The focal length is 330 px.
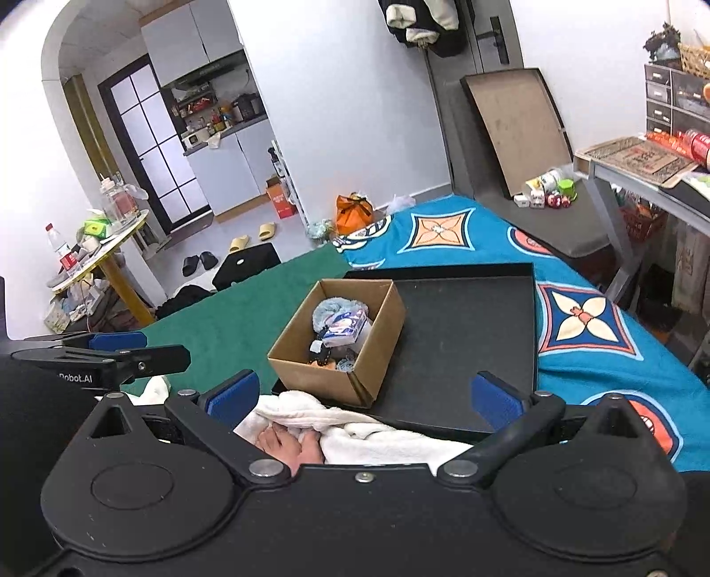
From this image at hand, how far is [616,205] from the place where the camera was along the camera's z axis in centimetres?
52.7

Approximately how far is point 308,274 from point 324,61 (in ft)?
4.169

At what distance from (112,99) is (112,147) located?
0.528 meters

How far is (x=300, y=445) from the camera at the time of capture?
45.0 cm

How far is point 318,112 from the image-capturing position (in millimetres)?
1569

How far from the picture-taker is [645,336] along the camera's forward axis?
40.5 centimetres

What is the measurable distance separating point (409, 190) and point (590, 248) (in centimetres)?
140.9

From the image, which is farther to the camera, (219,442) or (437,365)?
(437,365)

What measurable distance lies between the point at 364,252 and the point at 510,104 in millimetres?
700

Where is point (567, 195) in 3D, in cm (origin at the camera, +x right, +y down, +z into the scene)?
(60.7, -29.3, 82.9)

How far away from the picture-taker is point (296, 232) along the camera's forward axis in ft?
7.007

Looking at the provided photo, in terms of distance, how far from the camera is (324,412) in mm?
433

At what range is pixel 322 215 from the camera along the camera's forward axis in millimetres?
1910

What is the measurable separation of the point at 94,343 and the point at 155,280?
6.773 ft

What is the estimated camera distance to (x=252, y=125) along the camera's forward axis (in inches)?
96.93

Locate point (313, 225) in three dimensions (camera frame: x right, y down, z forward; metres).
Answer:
(-0.283, -0.371, 1.775)

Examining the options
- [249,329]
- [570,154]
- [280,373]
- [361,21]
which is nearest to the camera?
[280,373]

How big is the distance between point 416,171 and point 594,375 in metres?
1.715

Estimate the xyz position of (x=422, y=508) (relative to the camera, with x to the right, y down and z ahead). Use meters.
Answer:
(0.010, 0.036, 0.047)

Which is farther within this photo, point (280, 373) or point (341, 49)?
point (341, 49)

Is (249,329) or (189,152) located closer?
(249,329)

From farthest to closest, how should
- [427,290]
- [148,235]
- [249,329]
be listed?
[148,235], [249,329], [427,290]

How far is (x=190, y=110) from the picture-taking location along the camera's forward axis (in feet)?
8.219
